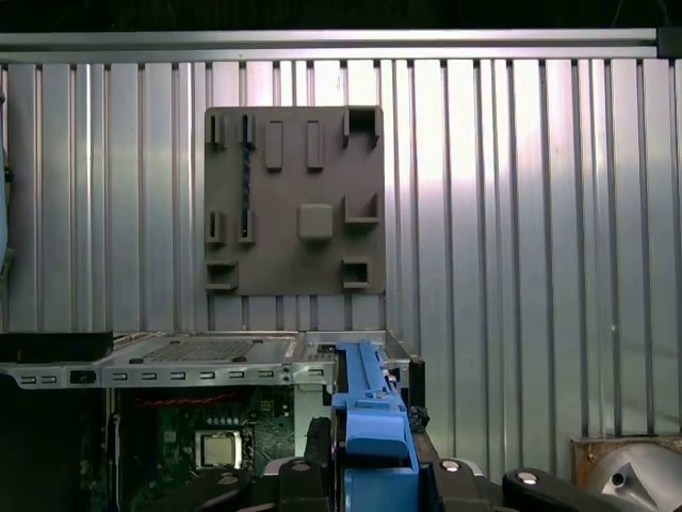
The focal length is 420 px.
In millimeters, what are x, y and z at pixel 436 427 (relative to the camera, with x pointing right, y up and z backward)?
(111, -194, -490)

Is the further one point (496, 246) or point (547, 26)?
point (547, 26)

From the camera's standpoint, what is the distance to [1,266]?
0.450 m

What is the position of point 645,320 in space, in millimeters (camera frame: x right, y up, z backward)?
(362, -71, -497)

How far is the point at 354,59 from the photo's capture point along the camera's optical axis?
49.7 centimetres

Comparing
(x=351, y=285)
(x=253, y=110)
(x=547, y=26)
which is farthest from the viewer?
(x=547, y=26)

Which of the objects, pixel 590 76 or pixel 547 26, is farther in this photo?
pixel 547 26

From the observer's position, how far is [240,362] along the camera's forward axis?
32.7 cm

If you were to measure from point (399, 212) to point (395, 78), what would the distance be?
6.30 inches

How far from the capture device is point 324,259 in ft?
1.586

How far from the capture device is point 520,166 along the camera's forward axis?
0.497m

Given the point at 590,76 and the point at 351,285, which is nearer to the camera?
the point at 351,285

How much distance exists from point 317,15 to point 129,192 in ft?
3.556

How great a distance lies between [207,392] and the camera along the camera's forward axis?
32.8cm

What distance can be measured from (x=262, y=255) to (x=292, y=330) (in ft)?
0.303

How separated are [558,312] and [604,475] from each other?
186 mm

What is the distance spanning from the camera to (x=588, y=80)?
1.647 ft

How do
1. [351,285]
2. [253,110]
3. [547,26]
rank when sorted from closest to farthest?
[351,285] < [253,110] < [547,26]

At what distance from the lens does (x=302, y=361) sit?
0.327 m

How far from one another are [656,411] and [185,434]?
54.9 centimetres

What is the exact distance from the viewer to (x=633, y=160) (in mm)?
501

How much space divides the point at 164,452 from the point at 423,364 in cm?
32.6

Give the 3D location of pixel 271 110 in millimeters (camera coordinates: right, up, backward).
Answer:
(-80, 172, -482)
